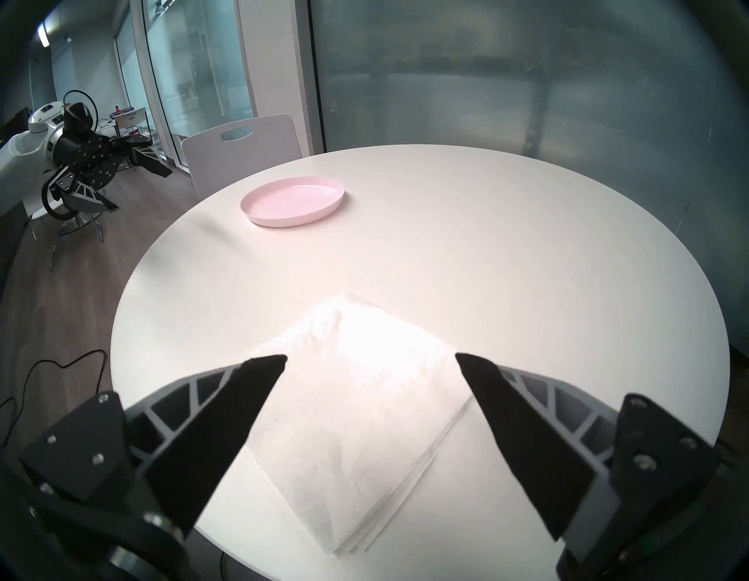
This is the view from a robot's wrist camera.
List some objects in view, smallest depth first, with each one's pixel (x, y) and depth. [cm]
white napkin: [365, 399]; 22.2 cm
pink oval plate: [296, 201]; 52.4 cm
white plastic chair: [217, 158]; 99.5 cm

